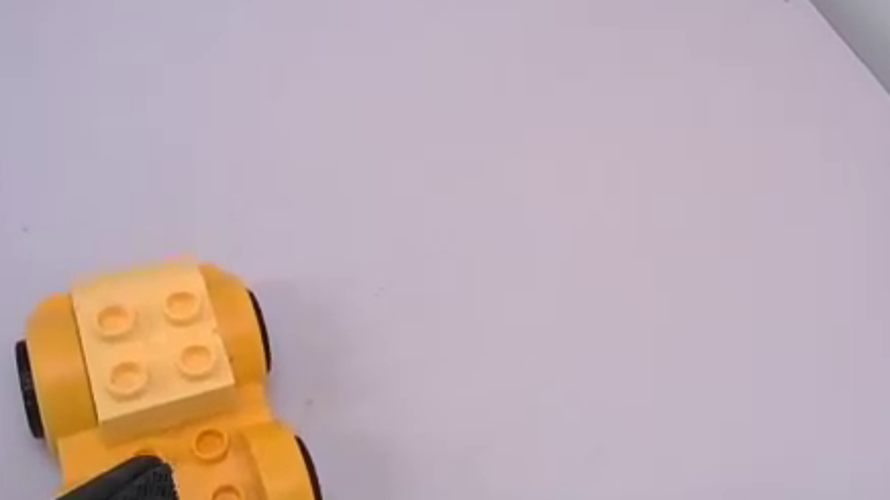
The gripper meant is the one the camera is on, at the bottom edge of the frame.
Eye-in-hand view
> Must the end effector translate rightward to align with the yellow block @ [158, 354]?
No
> how far do the fingers have to go forward to get to the yellow block @ [158, 354]
~3.7 inches
